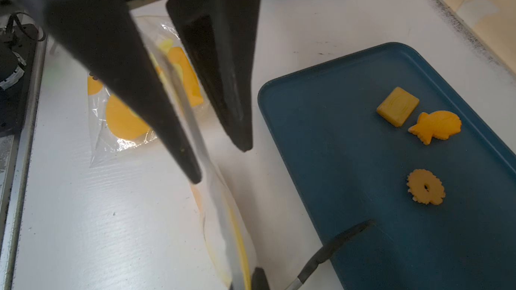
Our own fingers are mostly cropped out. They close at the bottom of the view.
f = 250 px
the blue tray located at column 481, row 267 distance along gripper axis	11.8 centimetres.
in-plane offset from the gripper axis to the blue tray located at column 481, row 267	24.3 centimetres to the right, then 13.6 centimetres down.
